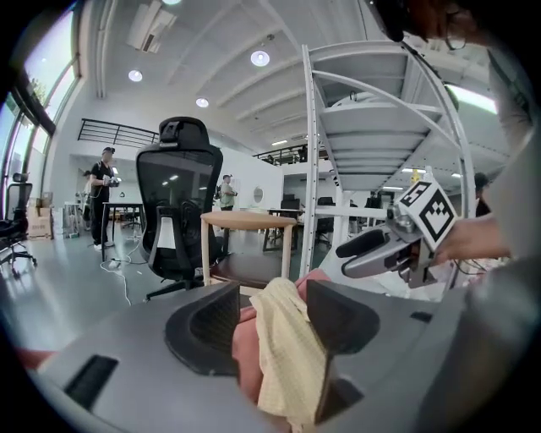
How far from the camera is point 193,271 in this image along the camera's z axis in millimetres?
597

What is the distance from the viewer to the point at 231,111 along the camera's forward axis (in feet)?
18.05

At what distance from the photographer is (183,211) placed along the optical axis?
2.023 ft

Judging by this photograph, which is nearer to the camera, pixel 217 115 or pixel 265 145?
pixel 217 115

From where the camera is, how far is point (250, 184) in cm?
466.3

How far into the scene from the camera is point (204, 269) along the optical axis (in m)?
0.50

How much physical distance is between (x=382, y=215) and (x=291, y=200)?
9.492 feet

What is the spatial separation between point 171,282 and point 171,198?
0.70 metres

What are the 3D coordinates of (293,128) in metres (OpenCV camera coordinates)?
(1.231, -4.891, 6.183)

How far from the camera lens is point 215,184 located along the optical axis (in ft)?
2.03

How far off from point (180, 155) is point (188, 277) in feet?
2.14

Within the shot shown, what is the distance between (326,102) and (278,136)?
7.31 m

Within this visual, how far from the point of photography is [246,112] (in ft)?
18.14

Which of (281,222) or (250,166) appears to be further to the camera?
(250,166)

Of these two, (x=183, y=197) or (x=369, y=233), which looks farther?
(x=183, y=197)

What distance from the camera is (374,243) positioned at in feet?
0.67

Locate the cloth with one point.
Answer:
(292, 356)

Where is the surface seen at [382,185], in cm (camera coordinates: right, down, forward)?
(144.7, -40.2, 133.1)
